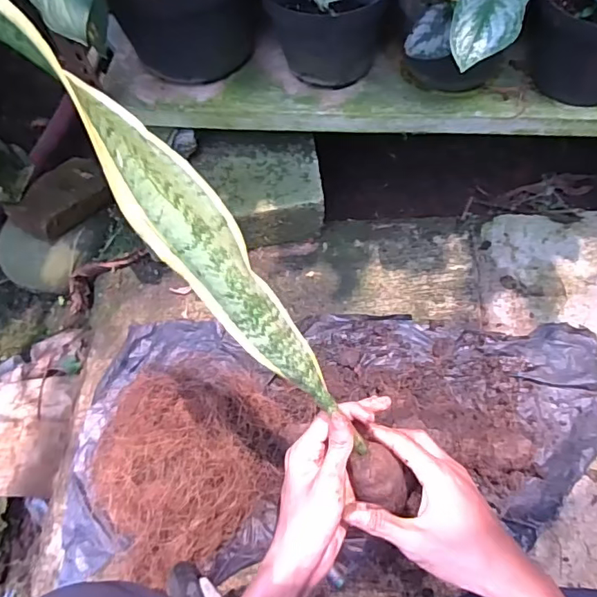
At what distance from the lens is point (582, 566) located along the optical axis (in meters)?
0.54

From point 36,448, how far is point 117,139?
54.8cm

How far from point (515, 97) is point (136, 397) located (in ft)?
2.08

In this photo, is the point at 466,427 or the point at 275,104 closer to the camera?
the point at 466,427

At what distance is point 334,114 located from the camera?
693 mm

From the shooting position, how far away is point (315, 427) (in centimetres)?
41.1

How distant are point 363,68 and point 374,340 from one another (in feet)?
1.25

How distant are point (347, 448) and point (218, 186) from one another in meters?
0.48

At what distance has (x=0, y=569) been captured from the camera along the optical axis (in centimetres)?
68.4

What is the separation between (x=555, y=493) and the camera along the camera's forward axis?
557mm

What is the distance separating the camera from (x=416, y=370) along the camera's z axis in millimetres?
657

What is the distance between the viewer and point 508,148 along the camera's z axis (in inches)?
36.33

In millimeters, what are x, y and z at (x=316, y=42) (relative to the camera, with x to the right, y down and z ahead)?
(26, -319, 631)

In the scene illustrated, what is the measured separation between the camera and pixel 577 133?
2.187ft

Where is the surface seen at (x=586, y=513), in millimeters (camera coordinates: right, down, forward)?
(336, 248, 562)

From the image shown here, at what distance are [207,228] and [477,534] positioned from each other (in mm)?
277

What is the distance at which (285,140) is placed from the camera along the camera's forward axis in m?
0.81

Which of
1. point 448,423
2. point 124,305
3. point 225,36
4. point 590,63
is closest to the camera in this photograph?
point 448,423

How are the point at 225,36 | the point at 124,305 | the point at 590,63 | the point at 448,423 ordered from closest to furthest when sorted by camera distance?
the point at 448,423
the point at 590,63
the point at 225,36
the point at 124,305

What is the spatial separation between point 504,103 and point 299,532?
0.59 m

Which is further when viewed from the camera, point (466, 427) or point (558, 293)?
point (558, 293)

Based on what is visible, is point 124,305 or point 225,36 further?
point 124,305

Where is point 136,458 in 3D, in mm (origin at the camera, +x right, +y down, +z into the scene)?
(-156, 158, 530)
